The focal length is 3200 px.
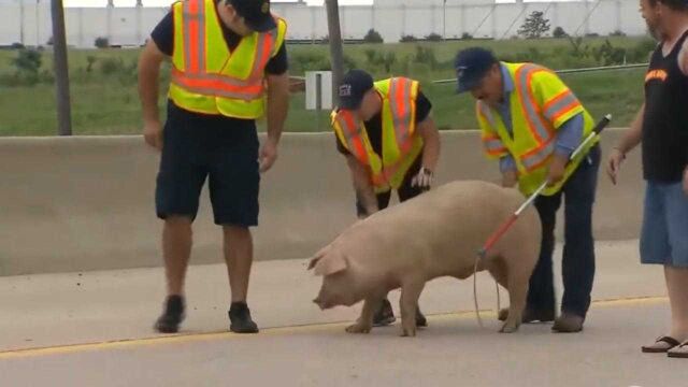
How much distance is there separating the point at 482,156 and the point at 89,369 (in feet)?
37.4

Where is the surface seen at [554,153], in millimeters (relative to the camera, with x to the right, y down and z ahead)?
(1125, -216, 17109)

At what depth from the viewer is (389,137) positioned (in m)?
17.5

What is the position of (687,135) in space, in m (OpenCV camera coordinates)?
(1.67, -0.28, 15.57)

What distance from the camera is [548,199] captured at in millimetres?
17766

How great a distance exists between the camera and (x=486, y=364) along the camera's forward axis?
15.3 metres

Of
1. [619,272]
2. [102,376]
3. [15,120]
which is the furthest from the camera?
[15,120]

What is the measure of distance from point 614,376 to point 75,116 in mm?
47526

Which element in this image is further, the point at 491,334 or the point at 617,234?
the point at 617,234

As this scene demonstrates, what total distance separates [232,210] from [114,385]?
2926 millimetres

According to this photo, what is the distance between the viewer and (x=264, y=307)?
64.7ft

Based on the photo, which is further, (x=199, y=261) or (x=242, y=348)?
(x=199, y=261)

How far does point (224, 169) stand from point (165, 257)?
61 cm

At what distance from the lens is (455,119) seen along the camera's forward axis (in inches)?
2350

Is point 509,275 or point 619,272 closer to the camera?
point 509,275

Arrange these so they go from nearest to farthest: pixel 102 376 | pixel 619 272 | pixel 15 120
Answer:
pixel 102 376
pixel 619 272
pixel 15 120

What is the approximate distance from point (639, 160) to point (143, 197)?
246 inches

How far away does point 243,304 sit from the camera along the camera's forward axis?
1725 cm

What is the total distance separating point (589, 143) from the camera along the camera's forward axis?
56.1 feet

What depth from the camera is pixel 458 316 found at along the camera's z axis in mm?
19016

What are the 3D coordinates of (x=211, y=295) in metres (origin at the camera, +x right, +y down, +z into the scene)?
(-0.87, 0.66, 20.83)

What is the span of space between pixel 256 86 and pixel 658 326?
2793 mm

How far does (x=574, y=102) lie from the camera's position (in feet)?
55.8
